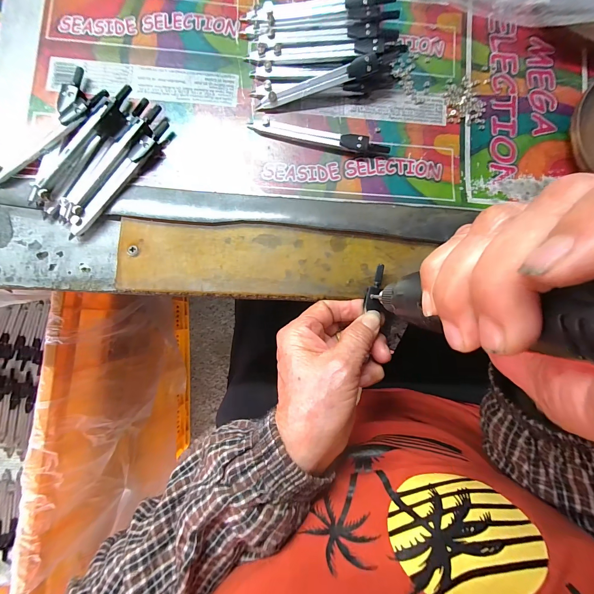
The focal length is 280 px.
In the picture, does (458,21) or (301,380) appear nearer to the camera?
(301,380)

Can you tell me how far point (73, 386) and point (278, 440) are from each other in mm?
344

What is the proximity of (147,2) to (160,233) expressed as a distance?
0.200 metres

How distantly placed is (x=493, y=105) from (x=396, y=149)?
0.319 ft

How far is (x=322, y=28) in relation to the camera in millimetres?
226

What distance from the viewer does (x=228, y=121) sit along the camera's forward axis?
0.233 m

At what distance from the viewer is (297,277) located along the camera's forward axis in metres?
0.224

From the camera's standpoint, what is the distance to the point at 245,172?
0.229 meters

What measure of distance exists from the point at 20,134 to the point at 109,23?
0.389 feet

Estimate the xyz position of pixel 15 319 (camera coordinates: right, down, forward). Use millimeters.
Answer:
(-464, 37, 459)

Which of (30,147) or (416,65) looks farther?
(416,65)

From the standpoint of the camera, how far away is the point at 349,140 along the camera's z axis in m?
0.225

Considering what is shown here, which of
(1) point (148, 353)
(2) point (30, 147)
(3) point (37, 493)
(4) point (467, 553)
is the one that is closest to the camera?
(4) point (467, 553)

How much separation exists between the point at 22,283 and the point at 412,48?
376 millimetres

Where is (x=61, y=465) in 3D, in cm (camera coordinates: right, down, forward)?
(-28.2, 20.1, 33.3)

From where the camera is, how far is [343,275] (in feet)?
0.738

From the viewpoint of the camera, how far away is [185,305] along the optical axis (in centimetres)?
82.3

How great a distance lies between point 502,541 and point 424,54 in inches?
14.02

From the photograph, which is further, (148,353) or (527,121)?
(148,353)

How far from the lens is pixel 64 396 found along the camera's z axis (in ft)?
1.145

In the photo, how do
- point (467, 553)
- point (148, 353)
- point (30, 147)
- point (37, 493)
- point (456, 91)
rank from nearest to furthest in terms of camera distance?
point (467, 553), point (30, 147), point (456, 91), point (37, 493), point (148, 353)

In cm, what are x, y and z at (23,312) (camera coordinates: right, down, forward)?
(-45.2, 2.5, 45.9)

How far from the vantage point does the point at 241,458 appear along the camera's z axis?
17.5 cm
